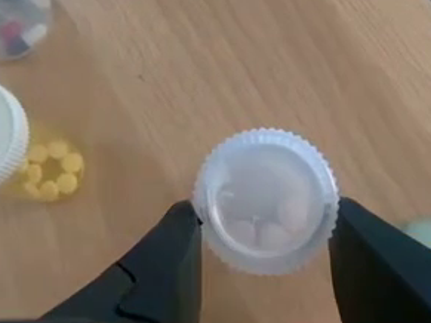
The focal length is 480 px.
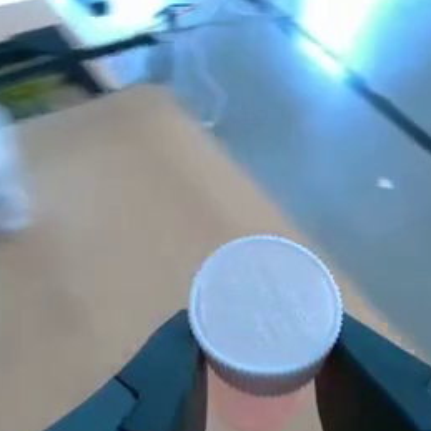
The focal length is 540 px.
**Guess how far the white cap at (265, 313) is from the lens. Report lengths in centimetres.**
8.9 cm from the camera.

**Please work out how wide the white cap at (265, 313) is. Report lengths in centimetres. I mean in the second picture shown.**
About 2.5 cm.

